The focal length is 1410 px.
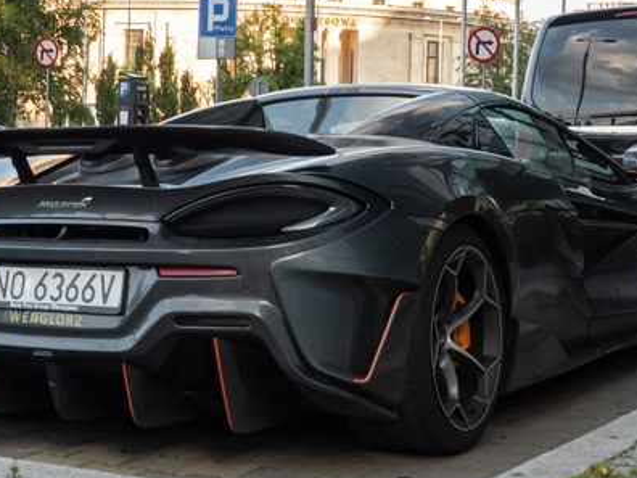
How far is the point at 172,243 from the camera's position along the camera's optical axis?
4203 mm

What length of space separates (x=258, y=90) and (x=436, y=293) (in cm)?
2302

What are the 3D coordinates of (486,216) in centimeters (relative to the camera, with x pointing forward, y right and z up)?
(481, 57, 8)

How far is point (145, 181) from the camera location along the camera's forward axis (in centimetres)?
432

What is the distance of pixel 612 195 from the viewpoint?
246 inches

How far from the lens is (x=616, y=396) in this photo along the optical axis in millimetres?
6041

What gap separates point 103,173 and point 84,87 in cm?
4555

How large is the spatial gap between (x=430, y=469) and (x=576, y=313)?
4.45 ft

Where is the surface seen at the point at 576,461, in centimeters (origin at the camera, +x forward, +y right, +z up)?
(432, 79, -68)

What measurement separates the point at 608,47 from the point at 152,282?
229 inches

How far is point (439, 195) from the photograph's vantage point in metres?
4.55

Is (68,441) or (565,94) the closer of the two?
(68,441)

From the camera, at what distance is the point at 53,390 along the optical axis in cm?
453

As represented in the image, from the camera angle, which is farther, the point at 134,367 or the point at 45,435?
the point at 45,435

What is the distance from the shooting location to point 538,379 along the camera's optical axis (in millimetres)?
5292

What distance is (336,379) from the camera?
4.17m

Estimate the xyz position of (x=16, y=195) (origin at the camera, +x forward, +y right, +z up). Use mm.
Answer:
(4574, -981, 141)

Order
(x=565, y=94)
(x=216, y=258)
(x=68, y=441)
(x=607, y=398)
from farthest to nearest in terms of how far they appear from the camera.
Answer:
(x=565, y=94) > (x=607, y=398) > (x=68, y=441) > (x=216, y=258)

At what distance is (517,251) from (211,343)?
135 centimetres

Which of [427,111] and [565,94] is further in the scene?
[565,94]

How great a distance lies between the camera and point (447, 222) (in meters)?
4.54

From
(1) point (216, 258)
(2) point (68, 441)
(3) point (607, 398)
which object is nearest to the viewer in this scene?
(1) point (216, 258)

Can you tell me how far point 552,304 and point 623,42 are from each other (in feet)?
14.3
